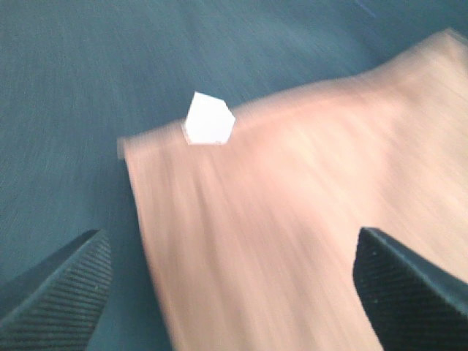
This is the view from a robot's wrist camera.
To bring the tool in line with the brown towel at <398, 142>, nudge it right.
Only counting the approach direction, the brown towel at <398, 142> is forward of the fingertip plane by 7.0 inches.
